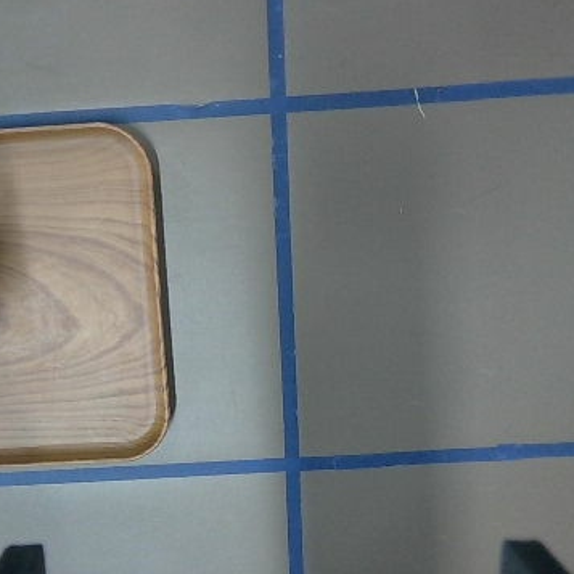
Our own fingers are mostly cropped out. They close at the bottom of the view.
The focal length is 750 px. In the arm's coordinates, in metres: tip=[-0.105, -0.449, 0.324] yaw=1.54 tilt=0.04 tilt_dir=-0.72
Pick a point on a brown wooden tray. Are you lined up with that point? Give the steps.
Brown wooden tray: at (42, 211)
Spot straight below the gripper: (244, 310)
Error right in the image ≈ -0.129 m
Error up in the image ≈ 0.067 m
Image right, in the arm's axes = (cos(yaw), sin(yaw)) = (cos(1.54), sin(1.54)) = (0.031, 1.000)
Image up, in the arm's axes = (-sin(yaw), cos(yaw)) = (-1.000, 0.031)
Move = error right × image right + error up × image up = -0.129 × (0.031, 1.000) + 0.067 × (-1.000, 0.031) = (-0.071, -0.127) m
Target = tip + move = (-0.105, -0.449) + (-0.071, -0.127) = (-0.176, -0.576) m
Distance to move = √((-0.071)² + (-0.127)²) = 0.145 m
Lined up (within 0.02 m)? 0.145 ≥ 0.02, so no
